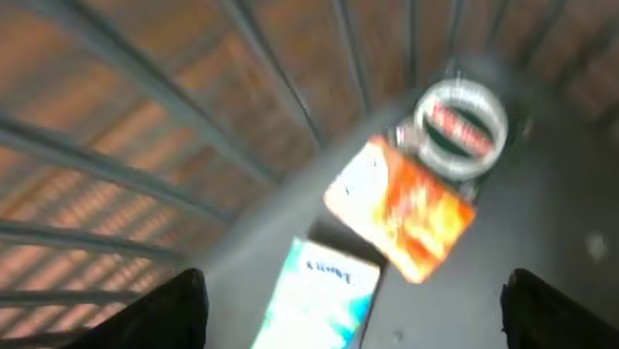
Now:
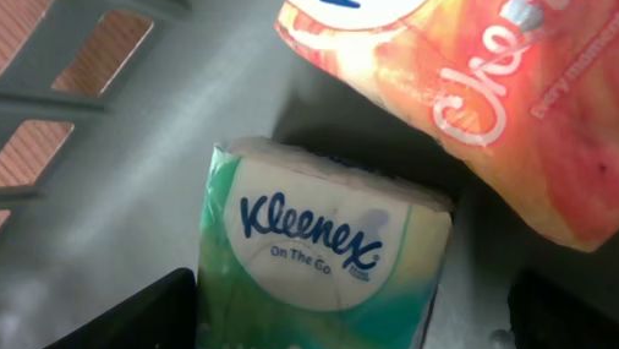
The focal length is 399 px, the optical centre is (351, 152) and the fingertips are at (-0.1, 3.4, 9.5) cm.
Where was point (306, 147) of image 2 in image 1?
[326, 242]
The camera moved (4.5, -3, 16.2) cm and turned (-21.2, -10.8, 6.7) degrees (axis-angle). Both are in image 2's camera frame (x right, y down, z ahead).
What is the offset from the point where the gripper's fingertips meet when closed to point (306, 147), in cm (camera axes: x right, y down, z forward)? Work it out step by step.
Match in image 1: (326, 242)
Lens distortion: small
Without the rotation = (326, 242) rotated by (21.2, 10.8, -6.7) degrees = (404, 90)
Disparity in x = 404 − 306 = 98 px
Pixels from centre = 404 − 351 = 53 px
Depth = (focal length × move right − pixels from centre × move ahead) / disparity = (399 × 4.5 − 53 × 16.2) / 98 = (1795.5 − 858.6) / 98 = 936.9 / 98 = 9.6 cm
Right of the camera = (x − centre x) × depth / focal length = (306 − 351) × 9.6 / 399 = -1.1 cm
Down from the camera = (y − centre y) × depth / focal length = (147 − 152) × 9.6 / 399 = -0.1 cm
From the fingertips = (right, down, depth) − fingertips = (-1.1, -0.1, 9.6) − (-0.1, 3.4, 9.5) = (-1.0, -3.5, 0.1) cm
Between the fingers? no
